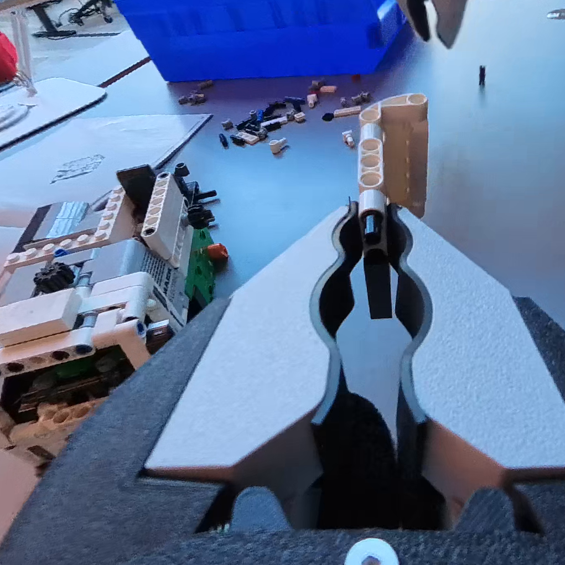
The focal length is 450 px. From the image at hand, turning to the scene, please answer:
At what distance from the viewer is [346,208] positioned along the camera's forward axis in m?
0.125

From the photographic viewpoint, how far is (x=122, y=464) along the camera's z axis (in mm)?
72

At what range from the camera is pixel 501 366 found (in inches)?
2.92

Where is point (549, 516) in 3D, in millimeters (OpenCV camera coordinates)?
(35, 30, 54)

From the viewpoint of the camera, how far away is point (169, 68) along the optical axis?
544mm

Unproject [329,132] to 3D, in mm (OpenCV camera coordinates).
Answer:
(45, -130, 373)

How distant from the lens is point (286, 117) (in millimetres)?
406

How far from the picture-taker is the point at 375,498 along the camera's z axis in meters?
0.165

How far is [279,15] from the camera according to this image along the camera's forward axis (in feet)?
1.405

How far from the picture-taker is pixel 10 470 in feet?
0.767

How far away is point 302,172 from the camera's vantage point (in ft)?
1.118
